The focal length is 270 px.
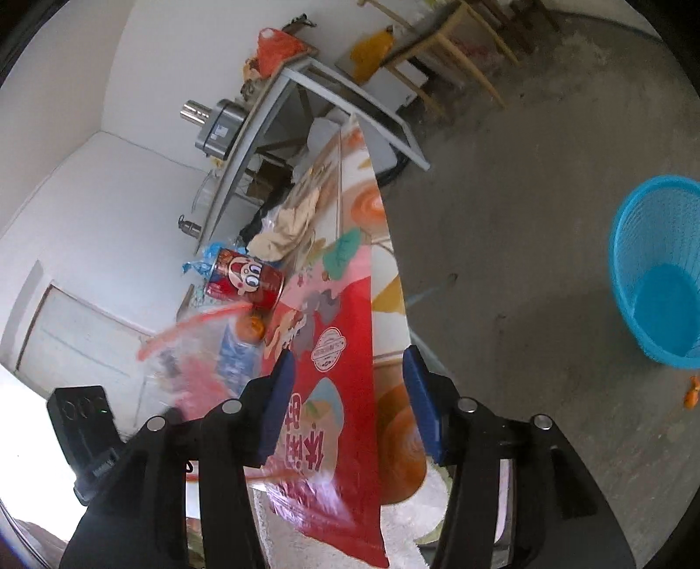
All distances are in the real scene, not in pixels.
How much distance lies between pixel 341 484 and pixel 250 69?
5.225 ft

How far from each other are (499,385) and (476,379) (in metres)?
0.063

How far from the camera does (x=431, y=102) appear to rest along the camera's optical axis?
981 millimetres

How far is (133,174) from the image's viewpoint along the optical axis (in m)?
1.849

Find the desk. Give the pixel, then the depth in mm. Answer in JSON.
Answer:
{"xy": [390, 302], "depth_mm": 156}

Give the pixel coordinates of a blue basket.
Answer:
(656,272)

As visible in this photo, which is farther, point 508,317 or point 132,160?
point 132,160

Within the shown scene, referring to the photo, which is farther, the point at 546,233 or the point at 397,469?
the point at 546,233

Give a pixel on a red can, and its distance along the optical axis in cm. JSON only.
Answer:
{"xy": [245, 282], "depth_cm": 30.3}

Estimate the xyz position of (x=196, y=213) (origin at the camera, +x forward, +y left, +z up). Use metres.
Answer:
(1.445, 0.930, 0.473)

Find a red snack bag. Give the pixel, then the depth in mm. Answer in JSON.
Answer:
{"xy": [337, 394], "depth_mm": 131}

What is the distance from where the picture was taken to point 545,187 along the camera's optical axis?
1.702 feet

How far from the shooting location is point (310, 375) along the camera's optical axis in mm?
161

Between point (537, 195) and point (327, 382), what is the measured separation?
0.707m

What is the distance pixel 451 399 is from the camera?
0.262ft

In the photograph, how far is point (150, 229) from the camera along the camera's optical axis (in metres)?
1.823

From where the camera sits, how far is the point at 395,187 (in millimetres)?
1205

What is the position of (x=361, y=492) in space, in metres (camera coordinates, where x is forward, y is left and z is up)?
(0.093, -0.007, -0.088)

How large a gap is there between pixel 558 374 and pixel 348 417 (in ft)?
1.584

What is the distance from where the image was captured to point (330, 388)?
13.8cm

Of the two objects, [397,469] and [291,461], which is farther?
[291,461]
